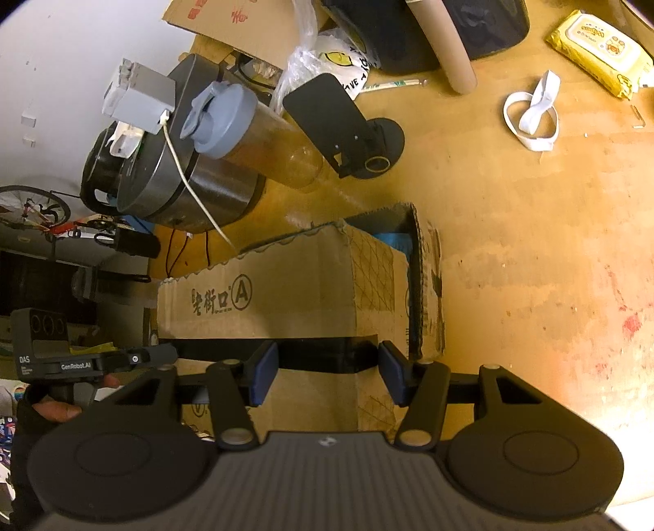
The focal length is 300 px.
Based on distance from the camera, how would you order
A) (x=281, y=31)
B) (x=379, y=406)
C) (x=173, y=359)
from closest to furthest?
(x=379, y=406), (x=173, y=359), (x=281, y=31)

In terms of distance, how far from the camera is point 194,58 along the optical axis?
32.9cm

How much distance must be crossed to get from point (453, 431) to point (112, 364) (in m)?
0.31

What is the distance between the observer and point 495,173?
0.27 metres

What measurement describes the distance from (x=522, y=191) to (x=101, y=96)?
58.24 inches

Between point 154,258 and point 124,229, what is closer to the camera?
point 124,229

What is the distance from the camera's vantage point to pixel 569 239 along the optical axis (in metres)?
0.21

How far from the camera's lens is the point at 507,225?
25.5 centimetres

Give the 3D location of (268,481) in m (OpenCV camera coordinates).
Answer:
(-0.010, 0.036, 0.043)

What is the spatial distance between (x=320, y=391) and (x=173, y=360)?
0.517ft

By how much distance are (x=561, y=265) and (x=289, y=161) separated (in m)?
0.32

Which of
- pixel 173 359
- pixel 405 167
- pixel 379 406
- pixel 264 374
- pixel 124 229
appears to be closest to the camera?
pixel 264 374

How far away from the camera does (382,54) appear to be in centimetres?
31.0

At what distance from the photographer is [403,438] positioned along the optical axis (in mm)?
55

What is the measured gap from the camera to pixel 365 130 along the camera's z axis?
0.939 feet

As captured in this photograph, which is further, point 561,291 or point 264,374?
point 561,291

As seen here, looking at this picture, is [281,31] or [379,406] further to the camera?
[281,31]

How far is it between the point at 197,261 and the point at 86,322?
4.27 meters

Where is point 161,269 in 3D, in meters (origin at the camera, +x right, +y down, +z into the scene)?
(-0.410, -0.013, 0.682)

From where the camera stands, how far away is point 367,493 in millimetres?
40

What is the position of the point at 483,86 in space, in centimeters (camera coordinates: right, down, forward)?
(19.1, -22.7, 27.8)

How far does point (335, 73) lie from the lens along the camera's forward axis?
1.136 feet

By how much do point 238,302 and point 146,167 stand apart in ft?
0.97
